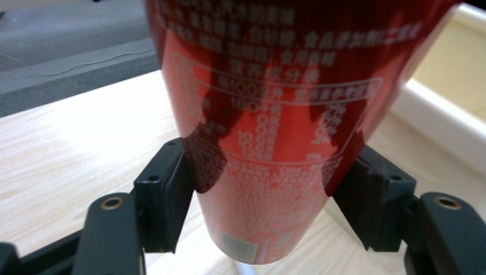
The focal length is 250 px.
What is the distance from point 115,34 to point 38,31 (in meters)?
0.458

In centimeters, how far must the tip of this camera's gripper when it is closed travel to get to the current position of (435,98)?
8.9

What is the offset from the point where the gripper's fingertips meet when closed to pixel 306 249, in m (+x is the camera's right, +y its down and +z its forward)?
(0.046, 0.090, 0.102)

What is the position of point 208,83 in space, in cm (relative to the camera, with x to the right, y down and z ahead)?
(-0.7, -1.0, 4.6)

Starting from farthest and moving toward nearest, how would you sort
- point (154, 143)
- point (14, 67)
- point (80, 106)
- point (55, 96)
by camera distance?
point (14, 67)
point (55, 96)
point (80, 106)
point (154, 143)

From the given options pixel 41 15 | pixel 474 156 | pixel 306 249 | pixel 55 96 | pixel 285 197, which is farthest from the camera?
pixel 41 15

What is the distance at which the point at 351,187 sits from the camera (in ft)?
0.275

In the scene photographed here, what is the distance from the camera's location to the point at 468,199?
0.130 m

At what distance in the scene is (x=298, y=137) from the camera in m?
0.051

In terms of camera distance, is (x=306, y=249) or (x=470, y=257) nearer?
(x=470, y=257)

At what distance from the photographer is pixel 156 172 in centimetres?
7.3

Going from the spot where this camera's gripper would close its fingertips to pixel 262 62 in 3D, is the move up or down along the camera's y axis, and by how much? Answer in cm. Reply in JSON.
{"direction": "up", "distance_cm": 1.9}

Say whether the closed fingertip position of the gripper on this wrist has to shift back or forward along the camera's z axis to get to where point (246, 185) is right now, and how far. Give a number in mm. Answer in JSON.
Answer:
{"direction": "back", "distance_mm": 49}

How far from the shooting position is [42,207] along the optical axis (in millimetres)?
220

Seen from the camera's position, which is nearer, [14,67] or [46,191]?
[46,191]

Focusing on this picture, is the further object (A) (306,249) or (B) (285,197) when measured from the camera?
(A) (306,249)

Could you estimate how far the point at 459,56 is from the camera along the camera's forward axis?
0.736 feet

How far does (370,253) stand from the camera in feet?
0.714

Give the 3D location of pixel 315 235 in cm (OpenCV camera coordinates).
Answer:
(6.6, 8.8, 22.4)

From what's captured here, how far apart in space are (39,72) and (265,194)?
1.692 metres

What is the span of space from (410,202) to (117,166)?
0.254m

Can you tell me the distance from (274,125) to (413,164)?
13.3cm

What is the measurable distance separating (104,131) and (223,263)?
19.6cm

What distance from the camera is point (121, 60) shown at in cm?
143.5

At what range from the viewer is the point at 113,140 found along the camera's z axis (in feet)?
0.901

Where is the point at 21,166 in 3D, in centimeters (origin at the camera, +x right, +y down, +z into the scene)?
(-21.9, 2.9, 24.4)

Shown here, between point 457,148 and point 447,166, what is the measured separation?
1.6cm
